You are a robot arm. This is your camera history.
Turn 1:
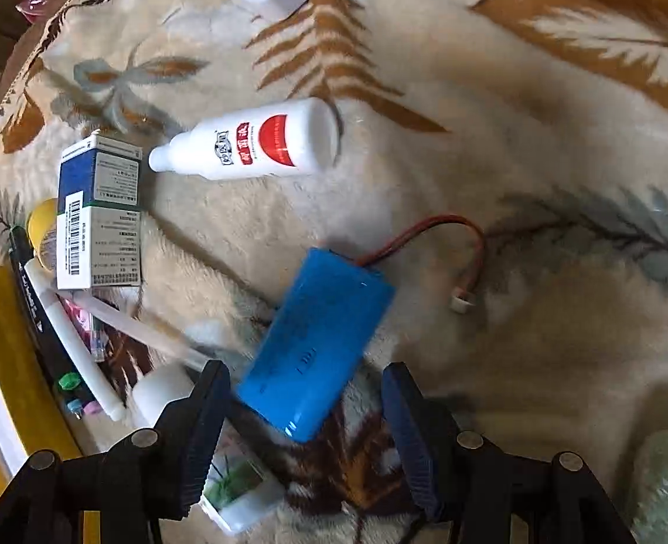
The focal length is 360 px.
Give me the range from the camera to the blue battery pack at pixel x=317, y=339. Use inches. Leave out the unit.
4.8

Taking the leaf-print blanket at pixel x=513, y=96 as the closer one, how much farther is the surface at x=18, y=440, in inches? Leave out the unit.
1.2

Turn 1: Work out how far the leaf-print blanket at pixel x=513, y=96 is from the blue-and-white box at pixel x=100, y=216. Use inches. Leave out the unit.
7.1

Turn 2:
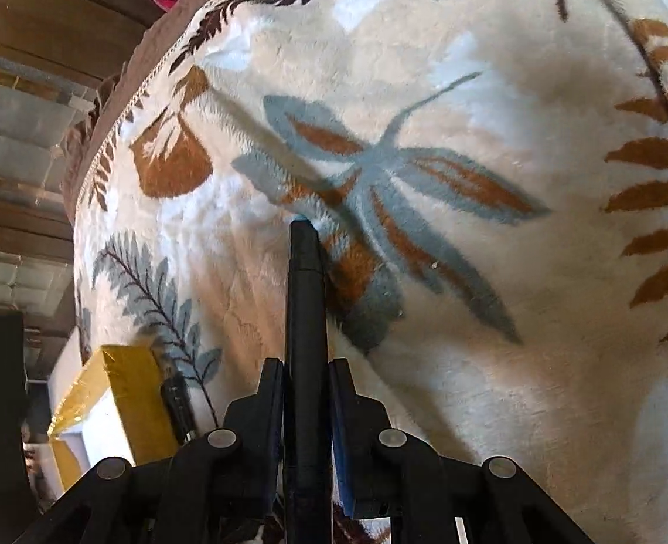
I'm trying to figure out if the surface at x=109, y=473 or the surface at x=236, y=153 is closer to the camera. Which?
surface at x=109, y=473

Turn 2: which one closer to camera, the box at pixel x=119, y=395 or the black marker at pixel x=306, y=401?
black marker

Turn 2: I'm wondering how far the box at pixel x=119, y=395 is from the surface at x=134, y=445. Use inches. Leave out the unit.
1.3

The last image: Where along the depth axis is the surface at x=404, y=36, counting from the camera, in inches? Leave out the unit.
6.0

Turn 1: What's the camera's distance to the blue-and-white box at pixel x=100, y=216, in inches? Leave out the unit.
5.4

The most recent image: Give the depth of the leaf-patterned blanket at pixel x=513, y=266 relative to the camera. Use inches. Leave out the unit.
4.7

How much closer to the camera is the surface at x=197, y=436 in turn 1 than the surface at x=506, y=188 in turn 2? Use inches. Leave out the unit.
1.7

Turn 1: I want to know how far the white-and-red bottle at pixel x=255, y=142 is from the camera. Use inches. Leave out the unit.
4.8

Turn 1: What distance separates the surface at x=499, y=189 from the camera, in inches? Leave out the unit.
4.6

